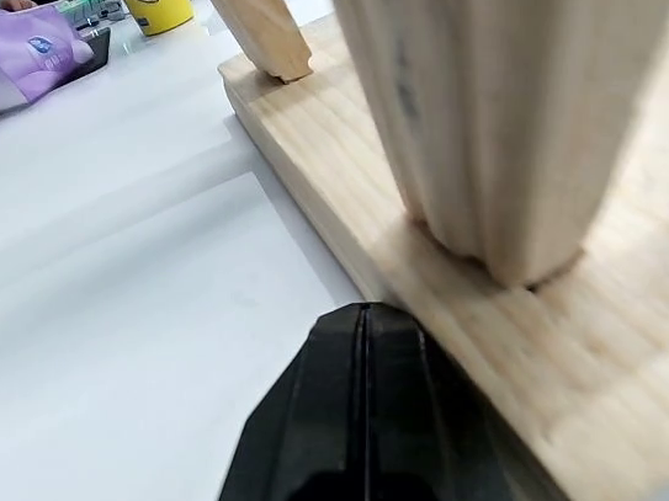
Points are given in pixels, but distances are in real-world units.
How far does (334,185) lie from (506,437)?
0.267 feet

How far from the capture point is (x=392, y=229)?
0.309 ft

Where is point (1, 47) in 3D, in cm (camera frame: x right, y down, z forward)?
(-33.1, -20.1, 41.3)

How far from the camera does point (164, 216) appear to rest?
7.36 inches

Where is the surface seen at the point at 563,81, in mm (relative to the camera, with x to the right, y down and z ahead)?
(31, -23, 51)

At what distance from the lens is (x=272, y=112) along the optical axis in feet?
0.54

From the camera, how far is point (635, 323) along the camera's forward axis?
0.06 m

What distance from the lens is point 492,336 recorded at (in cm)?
6.7

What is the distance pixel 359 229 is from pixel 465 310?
37 mm

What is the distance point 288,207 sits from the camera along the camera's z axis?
6.47 inches

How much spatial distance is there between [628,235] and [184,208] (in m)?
0.17

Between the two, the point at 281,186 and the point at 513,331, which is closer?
the point at 513,331

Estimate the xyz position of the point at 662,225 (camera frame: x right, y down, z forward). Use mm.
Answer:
(70, -5, 76)

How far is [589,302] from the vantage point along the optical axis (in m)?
0.07

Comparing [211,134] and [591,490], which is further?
[211,134]

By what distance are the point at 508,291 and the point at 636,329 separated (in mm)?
22

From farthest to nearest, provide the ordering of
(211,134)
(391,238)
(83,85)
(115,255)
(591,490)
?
(83,85) → (211,134) → (115,255) → (391,238) → (591,490)

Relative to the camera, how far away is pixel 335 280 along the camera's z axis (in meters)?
0.12

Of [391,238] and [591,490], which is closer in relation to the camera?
[591,490]

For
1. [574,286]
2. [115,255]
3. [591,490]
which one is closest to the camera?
[591,490]

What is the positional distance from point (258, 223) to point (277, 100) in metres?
0.06

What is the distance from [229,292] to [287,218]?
4.1 cm

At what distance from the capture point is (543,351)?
6.3 cm
